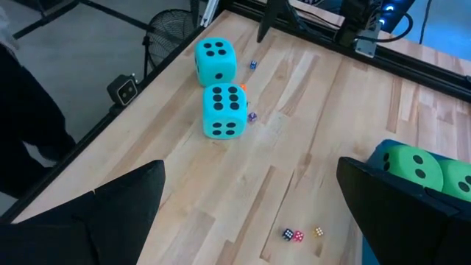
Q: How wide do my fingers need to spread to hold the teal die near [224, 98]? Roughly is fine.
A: 8 cm
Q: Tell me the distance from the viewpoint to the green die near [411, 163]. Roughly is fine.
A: 39 cm
